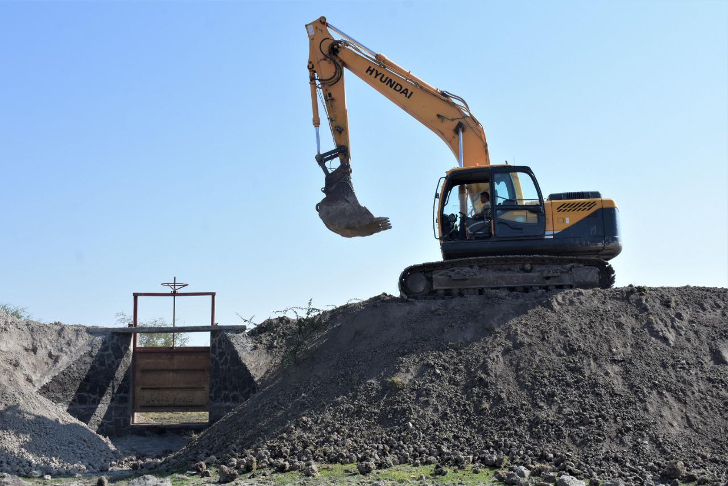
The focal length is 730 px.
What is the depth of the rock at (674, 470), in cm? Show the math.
Opposite edges: (664, 470), (685, 470)
True size: about 25.1 cm
Apparent size = 685 - 664 = 21 px
Distance from the camera = focal length * true size / apparent size = 730 * 25.1 / 21 = 872.5 cm
